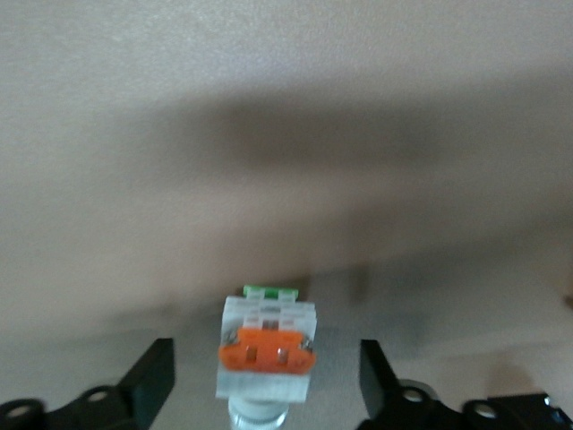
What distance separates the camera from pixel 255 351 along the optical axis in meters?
0.13

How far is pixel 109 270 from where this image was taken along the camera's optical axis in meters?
0.15

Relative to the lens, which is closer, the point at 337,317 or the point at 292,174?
the point at 292,174

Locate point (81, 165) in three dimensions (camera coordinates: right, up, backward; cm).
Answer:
(-7.9, 2.0, -13.1)

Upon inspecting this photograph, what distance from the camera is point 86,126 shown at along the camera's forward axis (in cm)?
12.6

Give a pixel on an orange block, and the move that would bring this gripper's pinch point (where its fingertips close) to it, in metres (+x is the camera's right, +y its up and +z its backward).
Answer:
[267,352], offset (0.002, 0.011, 0.031)

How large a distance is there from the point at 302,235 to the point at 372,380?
0.06 meters

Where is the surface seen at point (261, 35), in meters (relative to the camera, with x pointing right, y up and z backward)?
(-0.009, 0.062, -0.117)

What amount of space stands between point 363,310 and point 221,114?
106 mm

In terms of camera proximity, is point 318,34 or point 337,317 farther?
point 337,317

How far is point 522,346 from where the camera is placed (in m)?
0.17

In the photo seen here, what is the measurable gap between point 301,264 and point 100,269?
0.283 feet

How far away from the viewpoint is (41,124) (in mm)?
125

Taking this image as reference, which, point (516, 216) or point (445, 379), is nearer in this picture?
point (516, 216)

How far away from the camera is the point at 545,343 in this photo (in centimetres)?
17.4

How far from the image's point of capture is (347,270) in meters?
0.15

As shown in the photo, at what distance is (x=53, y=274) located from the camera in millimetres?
148

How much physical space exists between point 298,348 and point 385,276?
51 mm
